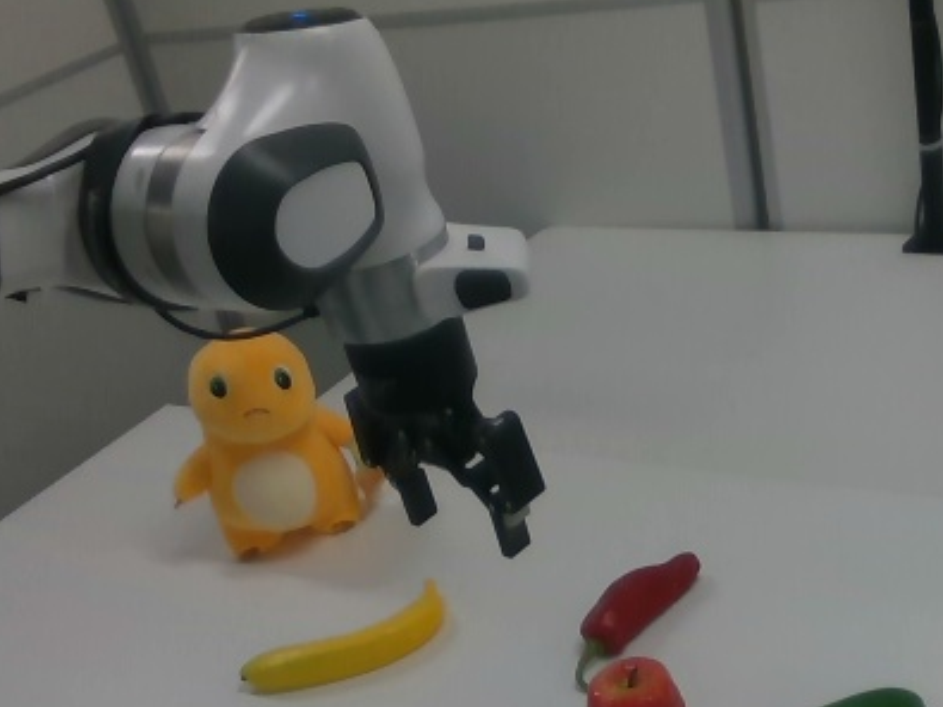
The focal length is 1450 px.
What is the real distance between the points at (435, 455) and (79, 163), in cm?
26.6
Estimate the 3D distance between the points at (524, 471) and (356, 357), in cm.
12.4
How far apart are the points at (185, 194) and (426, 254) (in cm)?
15.2
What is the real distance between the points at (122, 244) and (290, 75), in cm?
12.4
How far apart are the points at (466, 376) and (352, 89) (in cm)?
19.0
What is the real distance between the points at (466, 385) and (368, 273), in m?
0.102
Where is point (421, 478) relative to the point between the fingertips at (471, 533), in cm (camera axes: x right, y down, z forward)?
-3.6, -3.8, 1.4
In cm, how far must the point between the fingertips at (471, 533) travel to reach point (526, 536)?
5.6
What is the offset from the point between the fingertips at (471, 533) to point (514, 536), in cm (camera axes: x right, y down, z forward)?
3.3, 0.2, -4.8
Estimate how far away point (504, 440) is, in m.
0.886
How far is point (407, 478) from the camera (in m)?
0.985
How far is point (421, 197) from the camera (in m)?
0.832
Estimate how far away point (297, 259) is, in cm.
74.2
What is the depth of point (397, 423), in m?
0.938
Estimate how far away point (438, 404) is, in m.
0.885
